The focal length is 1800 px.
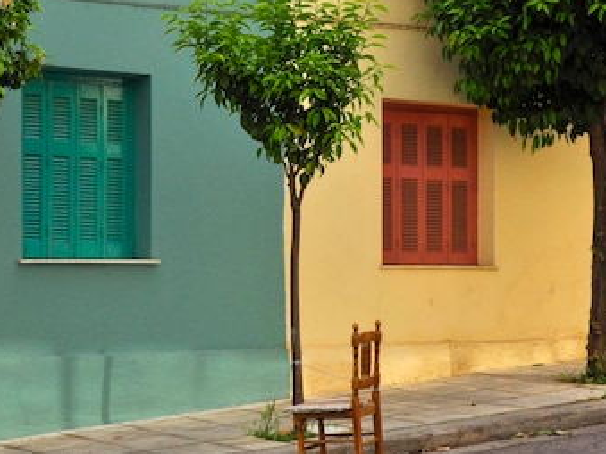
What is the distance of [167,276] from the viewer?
13.5 m

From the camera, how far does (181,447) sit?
39.1 ft

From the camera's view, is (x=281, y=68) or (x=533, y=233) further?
(x=533, y=233)

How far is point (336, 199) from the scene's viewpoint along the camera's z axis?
14.4m

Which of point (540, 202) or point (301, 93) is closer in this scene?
point (301, 93)

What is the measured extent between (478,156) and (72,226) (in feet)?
13.6

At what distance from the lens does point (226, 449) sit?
38.7ft

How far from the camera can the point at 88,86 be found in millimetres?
13292

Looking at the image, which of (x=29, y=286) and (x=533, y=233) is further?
(x=533, y=233)

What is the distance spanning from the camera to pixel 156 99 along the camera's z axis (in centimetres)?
1345

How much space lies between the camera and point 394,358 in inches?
579

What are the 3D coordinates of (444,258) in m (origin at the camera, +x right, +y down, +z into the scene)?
(1.21, 0.27, 15.52)

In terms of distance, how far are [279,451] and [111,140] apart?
9.87ft

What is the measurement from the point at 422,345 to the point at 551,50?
2.72m

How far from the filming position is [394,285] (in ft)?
48.5

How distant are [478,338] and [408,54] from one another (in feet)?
8.14

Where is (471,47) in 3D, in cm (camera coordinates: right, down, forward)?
(132, -141, 1415)

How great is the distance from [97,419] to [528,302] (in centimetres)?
445

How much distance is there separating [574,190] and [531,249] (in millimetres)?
773

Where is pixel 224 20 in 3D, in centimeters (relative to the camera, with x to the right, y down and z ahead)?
(-57, -149, 1292)

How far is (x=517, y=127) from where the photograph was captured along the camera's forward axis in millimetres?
15365
